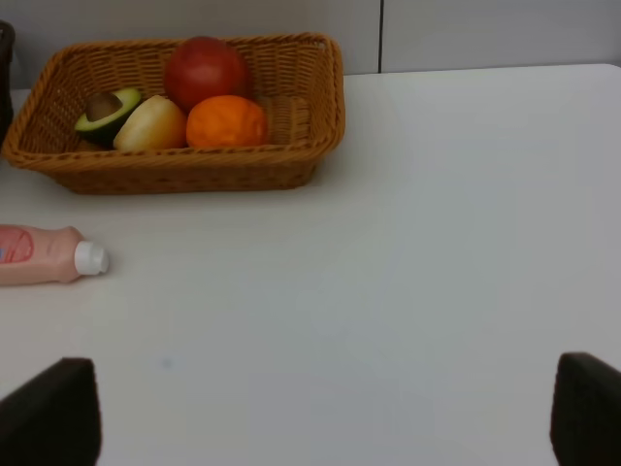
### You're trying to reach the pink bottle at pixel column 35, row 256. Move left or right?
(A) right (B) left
B

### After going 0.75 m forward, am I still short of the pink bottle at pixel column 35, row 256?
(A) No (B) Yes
A

